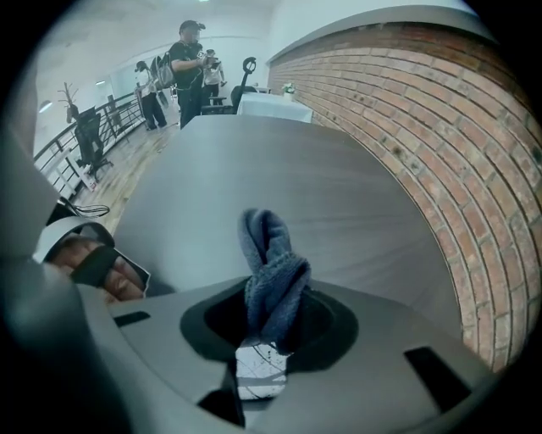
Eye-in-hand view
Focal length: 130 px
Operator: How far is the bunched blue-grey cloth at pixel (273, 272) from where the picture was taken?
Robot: Approximately 8.4 cm
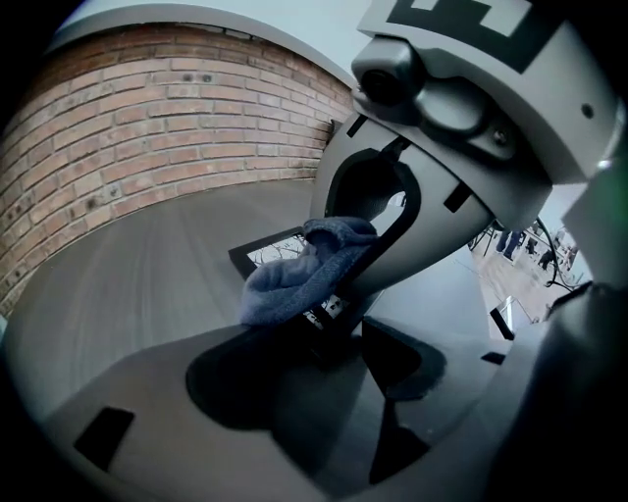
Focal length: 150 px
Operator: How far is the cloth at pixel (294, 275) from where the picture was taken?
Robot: Approximately 10.2 cm
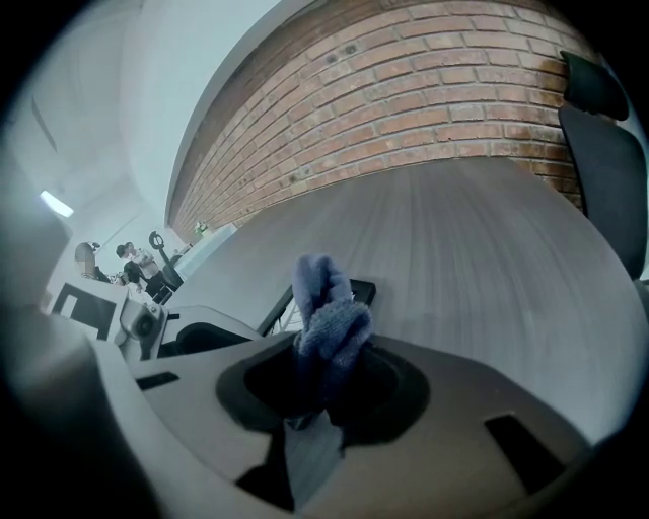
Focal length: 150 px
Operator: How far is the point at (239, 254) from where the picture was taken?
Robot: Approximately 45.2 cm
